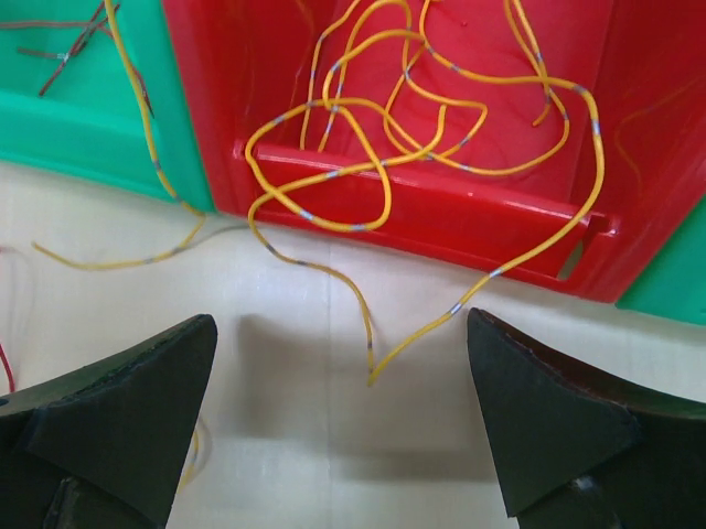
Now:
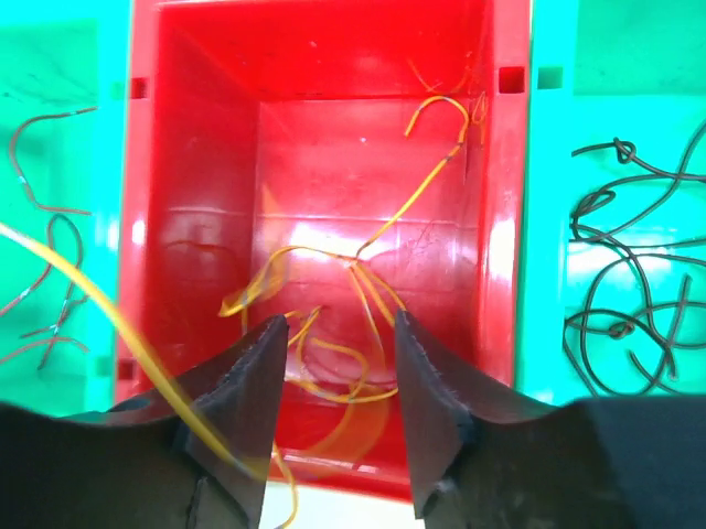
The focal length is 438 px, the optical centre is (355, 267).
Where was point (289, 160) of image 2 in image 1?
hidden
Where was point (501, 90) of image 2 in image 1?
out of view
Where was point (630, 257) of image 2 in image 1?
out of view
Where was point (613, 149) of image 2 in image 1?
out of view
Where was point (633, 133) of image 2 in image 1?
out of view
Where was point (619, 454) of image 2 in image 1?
on the gripper
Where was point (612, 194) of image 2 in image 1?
out of view
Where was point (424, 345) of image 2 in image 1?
on the gripper
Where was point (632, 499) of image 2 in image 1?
on the gripper
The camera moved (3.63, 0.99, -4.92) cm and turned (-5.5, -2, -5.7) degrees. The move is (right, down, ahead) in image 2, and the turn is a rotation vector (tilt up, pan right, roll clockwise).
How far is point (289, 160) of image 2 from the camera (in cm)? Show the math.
Match in image 1: hidden, so can't triangulate
Estimated depth ≈ 20.5 cm
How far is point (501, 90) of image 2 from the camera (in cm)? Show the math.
Match in image 1: out of view, so can't triangulate
Estimated depth ≈ 11.7 cm
